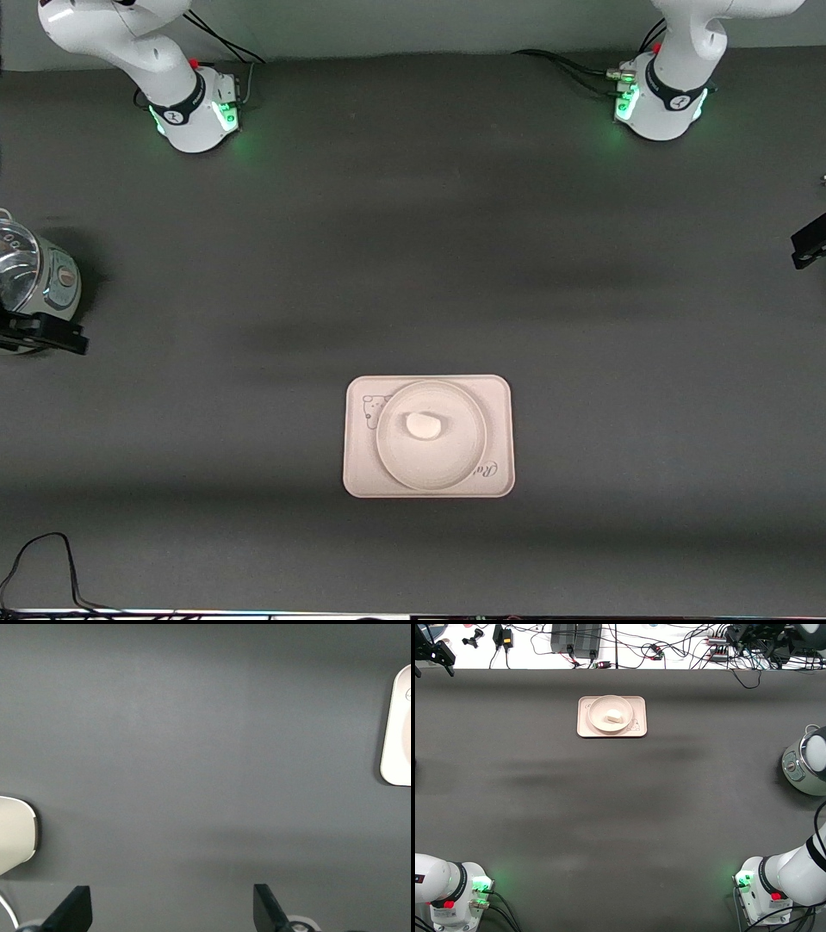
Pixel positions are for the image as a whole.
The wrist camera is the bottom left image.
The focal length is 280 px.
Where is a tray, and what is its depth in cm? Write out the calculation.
Location: (397, 737)
Edges: (398, 672), (398, 785)
Size in the image = 785 − 672 = 113 px
True size ≈ 20.8 cm
Depth = focal length × true size ÷ size in the image = 280 × 20.8 ÷ 113 = 51.5 cm
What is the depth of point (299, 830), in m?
0.56
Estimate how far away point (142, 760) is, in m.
0.55
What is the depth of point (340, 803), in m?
0.55
